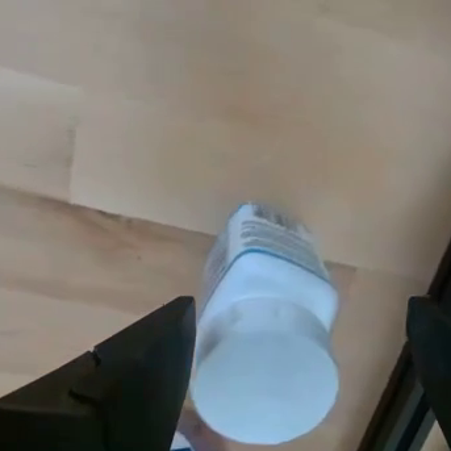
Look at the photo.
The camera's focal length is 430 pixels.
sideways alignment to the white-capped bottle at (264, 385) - Left: 1.1 cm
